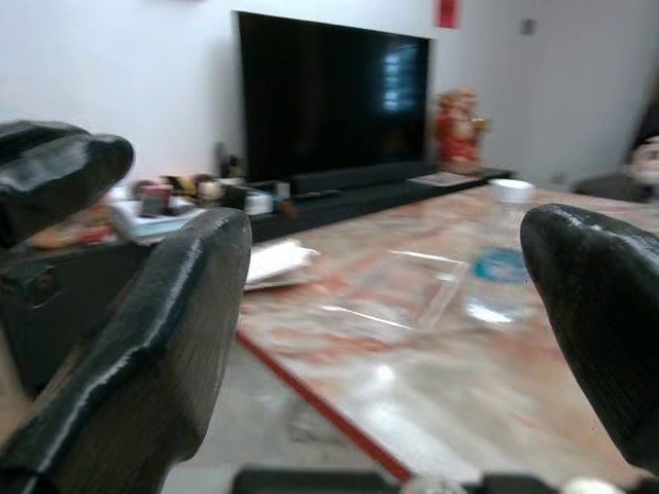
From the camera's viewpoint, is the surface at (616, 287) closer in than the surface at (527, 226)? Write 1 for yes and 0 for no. 1
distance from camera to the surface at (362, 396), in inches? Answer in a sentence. The surface at (362, 396) sits about 12.1 in away.
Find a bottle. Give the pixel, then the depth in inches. (499, 257), 15.0 in
